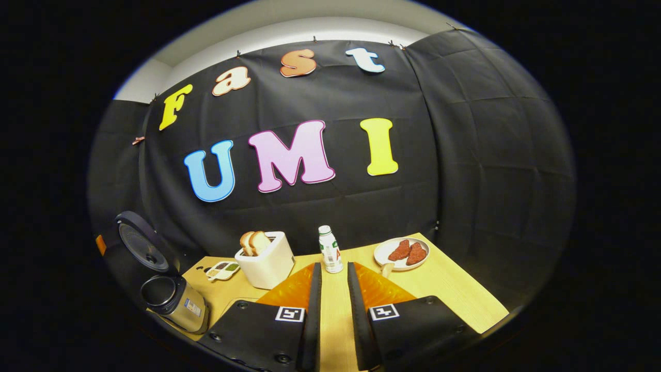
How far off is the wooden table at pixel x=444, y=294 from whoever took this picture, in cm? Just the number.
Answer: 27.3
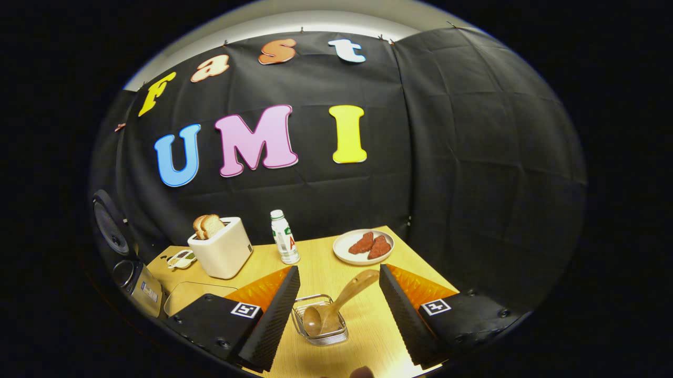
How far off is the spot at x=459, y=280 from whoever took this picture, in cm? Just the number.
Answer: 60.6
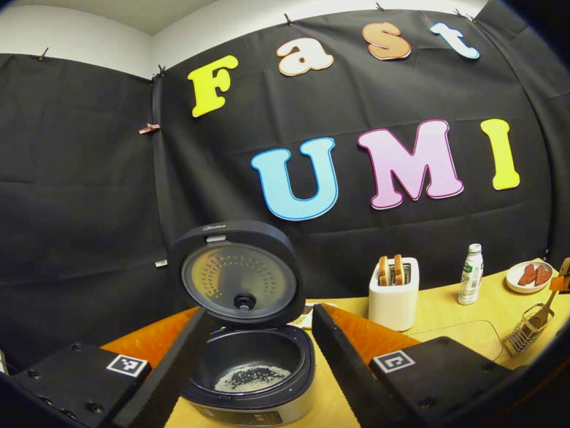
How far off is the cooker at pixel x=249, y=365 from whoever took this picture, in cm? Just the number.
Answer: 40.1
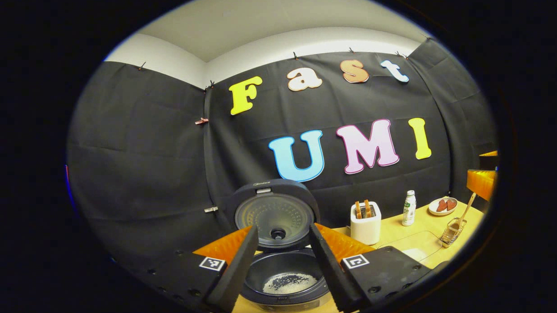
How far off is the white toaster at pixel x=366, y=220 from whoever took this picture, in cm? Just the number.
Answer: 42.1
